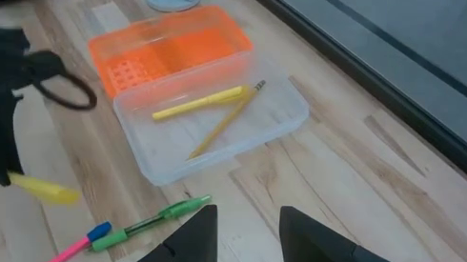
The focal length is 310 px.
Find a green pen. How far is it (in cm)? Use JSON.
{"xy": [186, 206], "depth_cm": 33.9}
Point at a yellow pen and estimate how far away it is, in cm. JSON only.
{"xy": [231, 94], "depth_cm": 42.1}
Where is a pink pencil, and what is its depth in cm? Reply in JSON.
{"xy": [101, 230], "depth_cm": 32.3}
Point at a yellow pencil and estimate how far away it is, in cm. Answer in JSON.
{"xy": [231, 117], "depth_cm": 40.9}
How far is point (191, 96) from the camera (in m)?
0.43
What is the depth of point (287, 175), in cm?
37.0
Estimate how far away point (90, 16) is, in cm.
53.4
